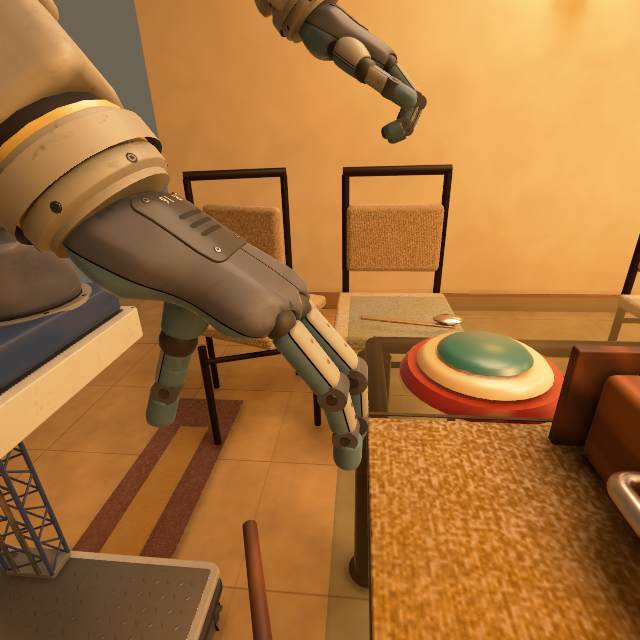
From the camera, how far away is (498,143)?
7.400 ft

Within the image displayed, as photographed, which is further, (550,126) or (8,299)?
(550,126)

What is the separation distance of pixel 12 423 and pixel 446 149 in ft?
8.068

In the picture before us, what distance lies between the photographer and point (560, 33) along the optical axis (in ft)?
6.633

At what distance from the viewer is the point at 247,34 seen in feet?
7.080

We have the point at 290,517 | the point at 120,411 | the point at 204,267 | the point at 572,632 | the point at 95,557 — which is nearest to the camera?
the point at 204,267

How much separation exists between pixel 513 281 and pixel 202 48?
2.375 m

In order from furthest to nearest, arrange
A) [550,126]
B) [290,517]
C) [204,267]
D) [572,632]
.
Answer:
[550,126] > [290,517] > [572,632] > [204,267]

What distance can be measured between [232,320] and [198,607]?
93.3cm

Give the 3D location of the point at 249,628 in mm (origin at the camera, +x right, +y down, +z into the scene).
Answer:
(-171, 747, 936)

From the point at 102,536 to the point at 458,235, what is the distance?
236.0 centimetres

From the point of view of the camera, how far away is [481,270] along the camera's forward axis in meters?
2.567

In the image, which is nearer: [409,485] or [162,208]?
[162,208]

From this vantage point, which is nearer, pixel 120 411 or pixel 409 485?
pixel 409 485

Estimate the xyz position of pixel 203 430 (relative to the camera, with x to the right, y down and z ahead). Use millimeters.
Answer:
(-474, 449, 1573)

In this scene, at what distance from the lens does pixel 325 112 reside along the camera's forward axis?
2.278m

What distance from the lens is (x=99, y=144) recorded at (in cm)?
12.7

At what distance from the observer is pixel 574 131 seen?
2.194 meters

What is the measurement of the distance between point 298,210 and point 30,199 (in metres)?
2.494

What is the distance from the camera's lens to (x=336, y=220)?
252.7cm

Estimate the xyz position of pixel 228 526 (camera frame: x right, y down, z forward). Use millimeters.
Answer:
(-282, 636, 1192)

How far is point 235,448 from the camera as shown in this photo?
150.2 centimetres

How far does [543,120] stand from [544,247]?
74.2 cm
